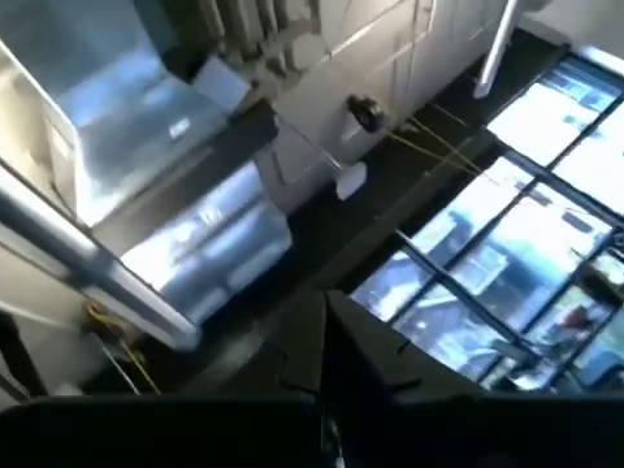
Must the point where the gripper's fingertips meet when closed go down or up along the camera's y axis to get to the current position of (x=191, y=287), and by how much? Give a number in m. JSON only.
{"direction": "down", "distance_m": 0.358}

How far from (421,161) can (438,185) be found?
27.5 centimetres

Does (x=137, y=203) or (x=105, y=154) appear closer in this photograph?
(x=105, y=154)

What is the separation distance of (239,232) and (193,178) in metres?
0.723

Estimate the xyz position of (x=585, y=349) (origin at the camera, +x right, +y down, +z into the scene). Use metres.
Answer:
(1.441, 0.608, 2.290)

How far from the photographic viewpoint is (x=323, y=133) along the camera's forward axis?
308.5 centimetres

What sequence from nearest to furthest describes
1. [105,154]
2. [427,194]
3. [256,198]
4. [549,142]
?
[105,154] < [256,198] < [427,194] < [549,142]

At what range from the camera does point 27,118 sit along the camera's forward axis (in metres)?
1.520

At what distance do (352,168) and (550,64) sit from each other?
8.067 feet

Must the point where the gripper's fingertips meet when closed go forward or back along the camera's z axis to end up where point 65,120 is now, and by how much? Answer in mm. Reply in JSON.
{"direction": "forward", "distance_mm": 1397}

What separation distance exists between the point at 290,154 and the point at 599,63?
362.5 centimetres

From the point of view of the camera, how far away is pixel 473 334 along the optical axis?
3603mm

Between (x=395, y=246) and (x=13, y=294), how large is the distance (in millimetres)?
3075

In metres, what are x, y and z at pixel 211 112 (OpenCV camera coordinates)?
(-0.487, -0.585, 2.009)

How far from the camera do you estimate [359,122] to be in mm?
3334

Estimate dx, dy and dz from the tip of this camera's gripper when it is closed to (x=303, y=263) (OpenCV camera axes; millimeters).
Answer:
(-79, 227, 3433)

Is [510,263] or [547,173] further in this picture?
[547,173]

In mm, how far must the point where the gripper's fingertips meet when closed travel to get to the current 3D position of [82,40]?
1599

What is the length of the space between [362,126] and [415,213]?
113.3 cm

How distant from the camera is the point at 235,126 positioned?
2200 millimetres

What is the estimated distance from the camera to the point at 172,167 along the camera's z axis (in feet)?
6.776

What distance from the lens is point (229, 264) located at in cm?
301.9

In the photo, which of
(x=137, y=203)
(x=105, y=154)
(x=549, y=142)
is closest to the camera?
(x=105, y=154)

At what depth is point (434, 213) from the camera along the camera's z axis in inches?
162.58

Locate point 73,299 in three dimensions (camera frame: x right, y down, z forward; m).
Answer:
(-1.358, 0.374, 2.316)

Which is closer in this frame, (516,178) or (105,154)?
(105,154)

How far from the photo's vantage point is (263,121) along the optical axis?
2.315 meters
